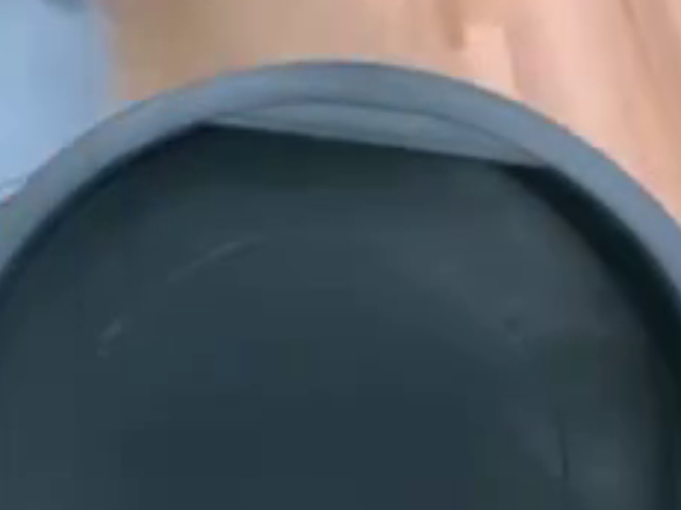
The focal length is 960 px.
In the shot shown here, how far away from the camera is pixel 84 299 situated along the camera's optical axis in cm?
7.4

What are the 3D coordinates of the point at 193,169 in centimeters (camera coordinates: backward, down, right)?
(-7.4, -0.7, -1.2)

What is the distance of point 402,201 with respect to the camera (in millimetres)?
76

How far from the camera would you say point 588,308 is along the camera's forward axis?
79 mm

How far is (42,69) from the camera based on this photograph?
0.194 metres

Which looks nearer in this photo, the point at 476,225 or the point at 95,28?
the point at 476,225

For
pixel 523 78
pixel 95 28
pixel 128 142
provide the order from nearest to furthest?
pixel 128 142 < pixel 95 28 < pixel 523 78

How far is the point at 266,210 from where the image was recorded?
0.075m

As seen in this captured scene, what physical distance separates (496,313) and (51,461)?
3.7 centimetres

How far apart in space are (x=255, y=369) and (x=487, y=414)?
0.061 feet

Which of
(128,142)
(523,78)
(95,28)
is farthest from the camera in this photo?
(523,78)

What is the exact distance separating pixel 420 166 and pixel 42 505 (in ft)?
0.131

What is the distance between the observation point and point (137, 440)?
0.075 meters

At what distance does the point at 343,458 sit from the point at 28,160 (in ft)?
0.439

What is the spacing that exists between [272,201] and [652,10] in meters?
0.494

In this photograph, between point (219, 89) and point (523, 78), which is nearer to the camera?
point (219, 89)

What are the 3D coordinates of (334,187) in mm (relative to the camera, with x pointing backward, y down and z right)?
(-75, -5, -1)

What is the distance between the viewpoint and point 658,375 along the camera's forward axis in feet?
0.262

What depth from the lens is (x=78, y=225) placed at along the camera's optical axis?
2.90 inches

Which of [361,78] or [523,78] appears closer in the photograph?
[361,78]

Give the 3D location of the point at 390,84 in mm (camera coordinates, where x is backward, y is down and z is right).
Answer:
(-72, -13, 4)

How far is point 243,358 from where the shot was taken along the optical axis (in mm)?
76
